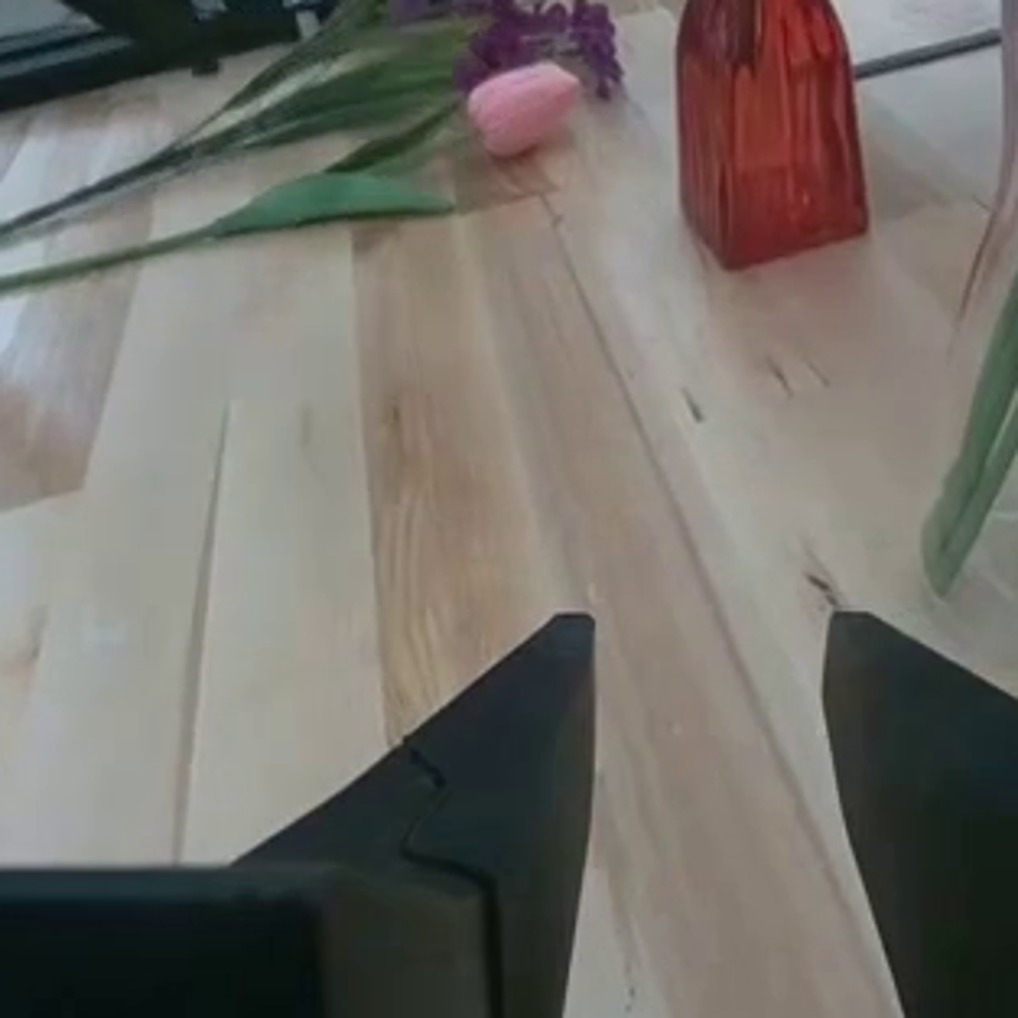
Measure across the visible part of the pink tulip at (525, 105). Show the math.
True size ≈ 4.8 cm
Edge pixels: (479, 129), (577, 80)
Size in the image = √((577 − 479)² + (129 − 80)²) = 110 px
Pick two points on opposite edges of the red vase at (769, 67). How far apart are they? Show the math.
True size ≈ 5.3 cm
Edge pixels: (678, 78), (846, 59)
Size in the image = √((846 − 678)² + (78 − 59)²) = 169 px
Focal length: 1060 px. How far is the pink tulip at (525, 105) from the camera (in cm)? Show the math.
Depth = focal length × true size ÷ size in the image = 1060 × 4.8 ÷ 110 = 46.3 cm
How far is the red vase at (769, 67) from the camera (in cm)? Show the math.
Depth = focal length × true size ÷ size in the image = 1060 × 5.3 ÷ 169 = 33.2 cm
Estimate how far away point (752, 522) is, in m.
0.260
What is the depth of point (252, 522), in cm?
29.1
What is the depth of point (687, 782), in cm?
20.8
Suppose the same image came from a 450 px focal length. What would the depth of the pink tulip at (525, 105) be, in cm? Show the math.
Depth = focal length × true size ÷ size in the image = 450 × 4.8 ÷ 110 = 19.6 cm
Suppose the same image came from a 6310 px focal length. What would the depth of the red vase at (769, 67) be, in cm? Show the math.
Depth = focal length × true size ÷ size in the image = 6310 × 5.3 ÷ 169 = 197.9 cm
